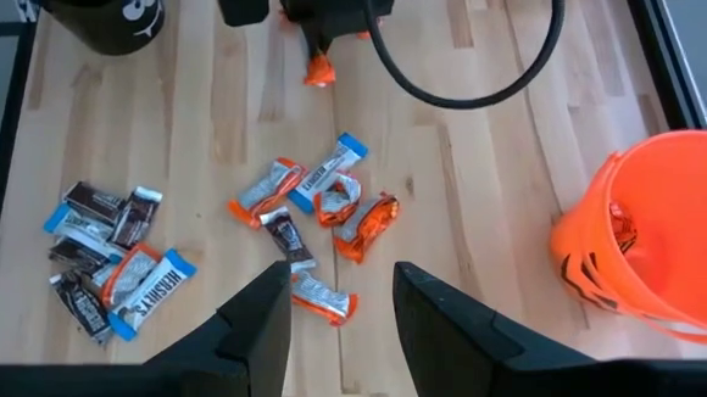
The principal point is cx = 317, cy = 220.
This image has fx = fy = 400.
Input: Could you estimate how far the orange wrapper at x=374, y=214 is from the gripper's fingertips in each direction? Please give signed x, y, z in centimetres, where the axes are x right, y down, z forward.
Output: (4.7, -2.1, 27.3)
